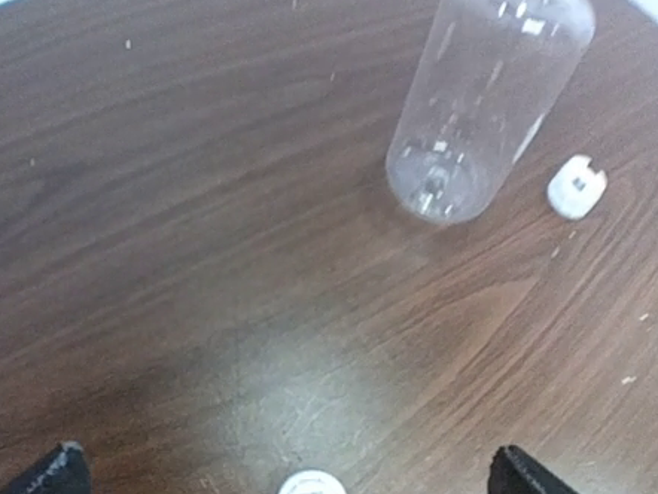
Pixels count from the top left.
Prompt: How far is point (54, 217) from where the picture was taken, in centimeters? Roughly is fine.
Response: approximately 25 centimeters

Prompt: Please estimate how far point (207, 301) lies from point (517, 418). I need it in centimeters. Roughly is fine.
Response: approximately 17 centimeters

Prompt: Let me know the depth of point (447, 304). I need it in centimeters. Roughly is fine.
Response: approximately 26 centimeters

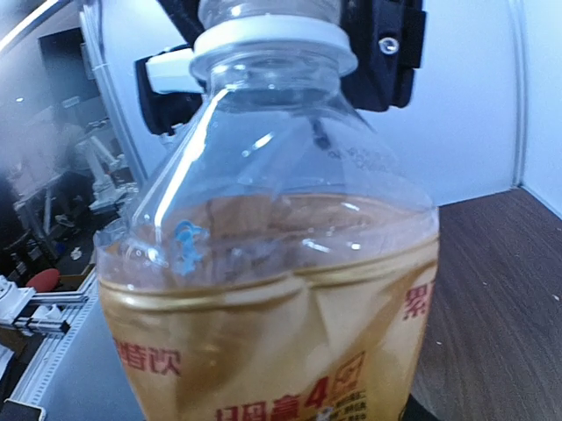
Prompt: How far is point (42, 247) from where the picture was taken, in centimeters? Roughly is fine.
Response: approximately 242 centimeters

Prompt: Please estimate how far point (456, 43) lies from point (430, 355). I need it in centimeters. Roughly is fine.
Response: approximately 64 centimeters

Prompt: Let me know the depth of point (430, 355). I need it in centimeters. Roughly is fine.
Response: approximately 36 centimeters

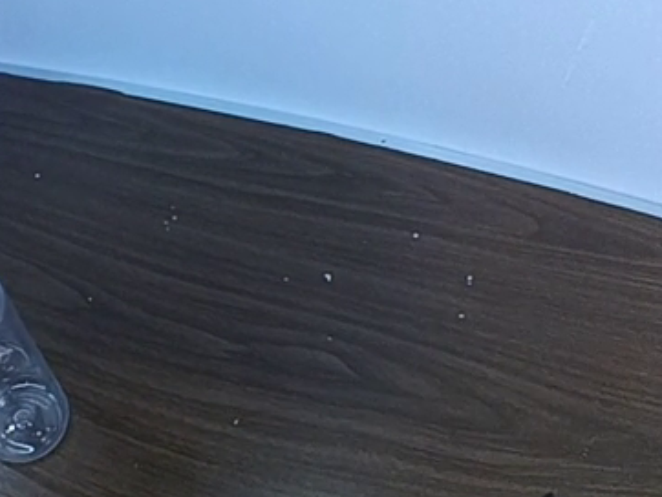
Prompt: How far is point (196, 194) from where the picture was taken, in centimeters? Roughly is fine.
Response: approximately 52 centimeters

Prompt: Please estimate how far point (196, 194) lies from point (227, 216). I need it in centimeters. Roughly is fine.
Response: approximately 4 centimeters

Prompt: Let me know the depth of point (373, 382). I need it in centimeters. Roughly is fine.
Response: approximately 42 centimeters

